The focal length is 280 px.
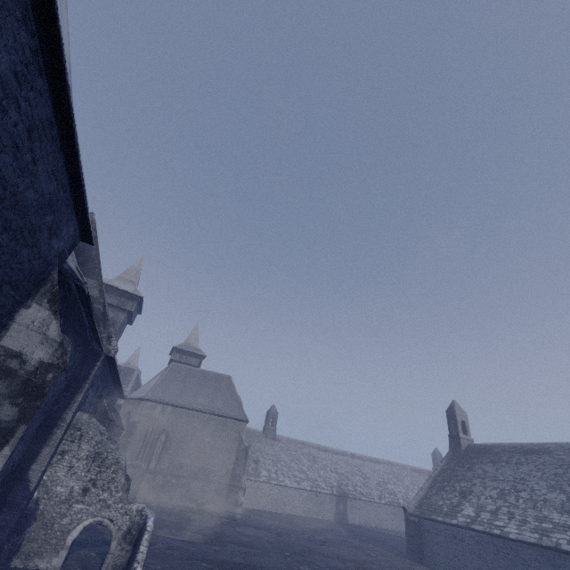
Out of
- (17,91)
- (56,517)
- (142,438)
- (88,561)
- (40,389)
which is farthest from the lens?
(142,438)

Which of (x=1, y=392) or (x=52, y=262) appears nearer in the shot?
(x=1, y=392)

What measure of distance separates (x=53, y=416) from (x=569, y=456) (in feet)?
103

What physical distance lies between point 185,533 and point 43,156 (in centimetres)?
2166

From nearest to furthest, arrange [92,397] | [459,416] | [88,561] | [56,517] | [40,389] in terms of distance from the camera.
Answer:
1. [40,389]
2. [56,517]
3. [88,561]
4. [92,397]
5. [459,416]

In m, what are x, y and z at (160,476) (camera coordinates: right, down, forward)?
(-10.49, 16.20, 24.06)

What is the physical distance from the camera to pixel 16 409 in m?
5.03

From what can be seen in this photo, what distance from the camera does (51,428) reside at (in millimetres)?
10648

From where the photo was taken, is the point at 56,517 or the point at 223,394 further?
the point at 223,394

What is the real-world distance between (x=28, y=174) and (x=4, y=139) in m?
0.71

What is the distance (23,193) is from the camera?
13.5 feet

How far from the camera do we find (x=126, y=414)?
2670 centimetres

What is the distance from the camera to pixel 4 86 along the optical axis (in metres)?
3.17

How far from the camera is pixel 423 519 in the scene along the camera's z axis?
885 inches

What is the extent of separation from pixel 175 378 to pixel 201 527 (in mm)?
13788

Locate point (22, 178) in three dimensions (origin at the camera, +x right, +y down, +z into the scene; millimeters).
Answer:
(-3674, -1491, 3992)

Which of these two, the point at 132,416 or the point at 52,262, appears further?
the point at 132,416

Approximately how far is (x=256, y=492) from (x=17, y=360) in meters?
38.9

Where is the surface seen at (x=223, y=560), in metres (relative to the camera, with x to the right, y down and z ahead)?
(-2.96, 13.19, 13.64)

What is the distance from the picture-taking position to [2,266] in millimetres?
4273

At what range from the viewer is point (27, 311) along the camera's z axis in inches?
205

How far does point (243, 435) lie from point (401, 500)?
3230 centimetres

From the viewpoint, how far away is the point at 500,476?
2172cm
